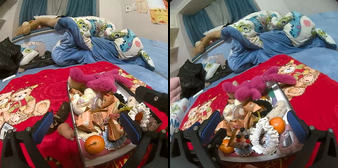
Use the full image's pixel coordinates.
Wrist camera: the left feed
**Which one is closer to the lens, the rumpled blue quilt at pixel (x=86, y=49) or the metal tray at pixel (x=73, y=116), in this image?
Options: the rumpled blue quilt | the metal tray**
the metal tray

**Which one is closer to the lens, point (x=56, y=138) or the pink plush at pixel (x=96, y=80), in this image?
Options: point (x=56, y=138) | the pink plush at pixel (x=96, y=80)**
point (x=56, y=138)

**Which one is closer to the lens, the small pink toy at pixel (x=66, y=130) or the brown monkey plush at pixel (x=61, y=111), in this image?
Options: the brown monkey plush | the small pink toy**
the small pink toy

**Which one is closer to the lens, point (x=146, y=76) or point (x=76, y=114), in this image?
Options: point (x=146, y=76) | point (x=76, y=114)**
point (x=76, y=114)

